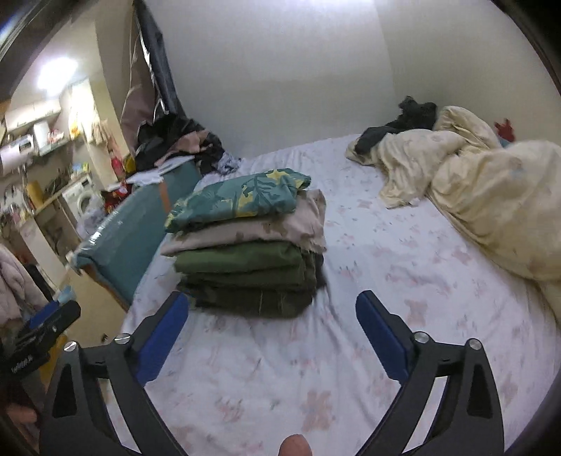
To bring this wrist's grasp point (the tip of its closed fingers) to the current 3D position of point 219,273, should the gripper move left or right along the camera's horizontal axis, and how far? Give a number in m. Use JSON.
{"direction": "left", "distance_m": 0.102}

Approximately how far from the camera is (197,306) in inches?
18.43

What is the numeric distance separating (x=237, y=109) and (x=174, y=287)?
1.196 m

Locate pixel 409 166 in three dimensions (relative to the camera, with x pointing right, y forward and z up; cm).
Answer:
(49.0, 63.2, 24.1)

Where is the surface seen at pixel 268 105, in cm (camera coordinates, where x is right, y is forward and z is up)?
(-2.4, 122.9, 83.4)

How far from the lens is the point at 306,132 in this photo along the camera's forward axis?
1.339 meters

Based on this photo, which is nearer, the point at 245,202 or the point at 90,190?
the point at 245,202

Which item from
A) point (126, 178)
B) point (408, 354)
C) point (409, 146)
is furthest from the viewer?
point (126, 178)

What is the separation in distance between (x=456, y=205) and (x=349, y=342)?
503 mm

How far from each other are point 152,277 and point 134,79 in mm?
1155

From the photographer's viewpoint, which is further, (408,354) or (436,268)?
(436,268)

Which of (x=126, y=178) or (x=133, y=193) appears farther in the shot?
(x=126, y=178)

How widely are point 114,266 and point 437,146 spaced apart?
1.052 m

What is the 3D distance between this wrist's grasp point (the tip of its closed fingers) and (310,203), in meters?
0.266

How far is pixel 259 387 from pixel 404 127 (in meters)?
1.253

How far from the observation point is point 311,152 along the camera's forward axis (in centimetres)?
116.1

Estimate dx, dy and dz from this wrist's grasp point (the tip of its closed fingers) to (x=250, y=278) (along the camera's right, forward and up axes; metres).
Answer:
(-0.040, 0.257, -0.045)

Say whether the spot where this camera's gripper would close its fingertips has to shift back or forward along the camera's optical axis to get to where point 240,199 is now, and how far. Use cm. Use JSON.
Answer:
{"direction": "forward", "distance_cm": 22.6}

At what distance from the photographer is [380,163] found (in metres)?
0.853

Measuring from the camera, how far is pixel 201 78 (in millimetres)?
1083

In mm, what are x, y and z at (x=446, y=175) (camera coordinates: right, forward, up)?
(562, 507, 189)

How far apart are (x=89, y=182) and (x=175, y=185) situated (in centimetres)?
230.2

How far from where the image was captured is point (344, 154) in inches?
40.70

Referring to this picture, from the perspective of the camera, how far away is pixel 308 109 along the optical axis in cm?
124.7

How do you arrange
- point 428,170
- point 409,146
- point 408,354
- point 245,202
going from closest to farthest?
point 408,354
point 245,202
point 428,170
point 409,146

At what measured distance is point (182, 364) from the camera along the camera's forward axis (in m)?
0.345

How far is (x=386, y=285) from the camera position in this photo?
0.388 metres
